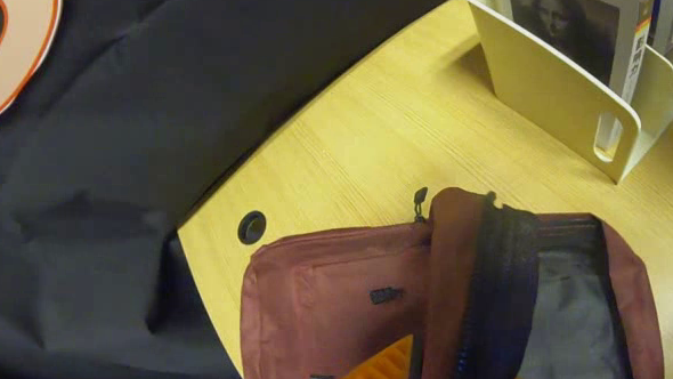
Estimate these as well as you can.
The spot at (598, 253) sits 0.283m from the camera.
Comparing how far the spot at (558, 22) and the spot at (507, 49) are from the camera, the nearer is the spot at (558, 22).
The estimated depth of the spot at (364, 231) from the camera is 0.349m.
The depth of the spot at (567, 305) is 0.277m.
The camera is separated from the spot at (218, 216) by 0.580m.
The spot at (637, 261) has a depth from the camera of 0.251m.
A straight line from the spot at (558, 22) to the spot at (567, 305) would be 0.314m long.
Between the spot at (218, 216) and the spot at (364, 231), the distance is 0.321m.
